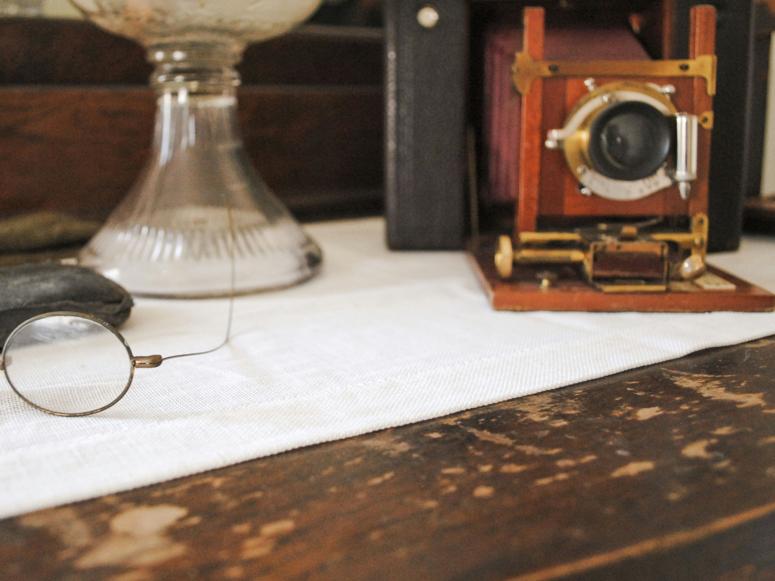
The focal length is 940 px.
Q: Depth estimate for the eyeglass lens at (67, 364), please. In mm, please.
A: 320 millimeters
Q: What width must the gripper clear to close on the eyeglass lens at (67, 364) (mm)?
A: 44 millimeters
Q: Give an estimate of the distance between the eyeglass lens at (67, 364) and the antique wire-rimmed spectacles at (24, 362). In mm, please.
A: 14 millimeters
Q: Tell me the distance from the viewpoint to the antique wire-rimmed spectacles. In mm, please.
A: 319 millimeters
